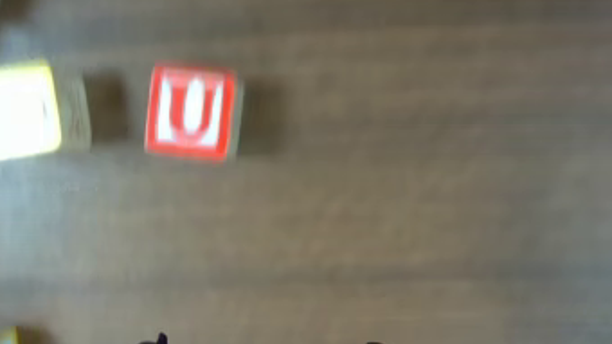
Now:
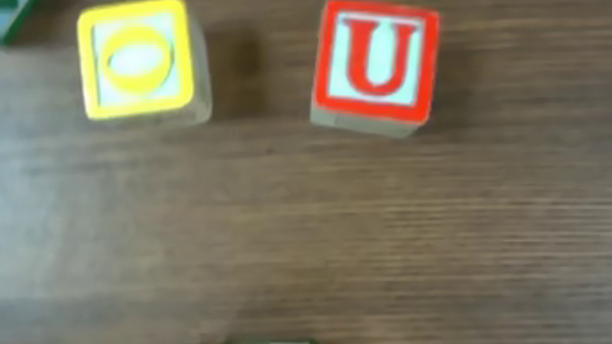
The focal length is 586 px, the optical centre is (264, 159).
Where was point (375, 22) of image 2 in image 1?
[188, 84]
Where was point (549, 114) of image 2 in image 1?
[340, 139]
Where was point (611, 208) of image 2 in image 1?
[383, 208]
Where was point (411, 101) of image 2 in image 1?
[214, 143]
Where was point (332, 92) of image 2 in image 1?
[159, 138]
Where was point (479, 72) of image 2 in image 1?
[289, 108]
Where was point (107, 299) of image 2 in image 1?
[21, 278]
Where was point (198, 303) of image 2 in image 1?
[87, 280]
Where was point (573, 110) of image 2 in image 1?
[357, 136]
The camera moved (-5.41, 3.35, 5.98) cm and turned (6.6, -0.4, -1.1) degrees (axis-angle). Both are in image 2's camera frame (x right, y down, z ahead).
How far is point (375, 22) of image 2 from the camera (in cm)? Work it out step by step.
In image 1: (188, 84)
Lens distortion: small
Without the rotation = (188, 84) rotated by (-6.6, 0.4, 1.1) degrees = (194, 151)
Disparity in x = 194 - 375 = -181 px
Pixels from centre = 194 - 264 = -70 px
Depth = (focal length × move right - pixels from centre × move ahead) / disparity = (586 × (-5.41) - (-70) × 5.98) / (-181) = (-3170.26 - (-418.6)) / (-181) = -2751.66 / (-181) = 15.2 cm
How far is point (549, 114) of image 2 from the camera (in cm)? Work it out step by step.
In image 1: (340, 139)
Lens distortion: small
Without the rotation = (340, 139) rotated by (-6.6, 0.4, 1.1) degrees = (344, 208)
Disparity in x = 344 - 549 = -205 px
Pixels from centre = 344 - 264 = 80 px
Depth = (focal length × move right - pixels from centre × move ahead) / disparity = (586 × (-5.41) - 80 × 5.98) / (-205) = (-3170.26 - 478.4) / (-205) = -3648.66 / (-205) = 17.8 cm
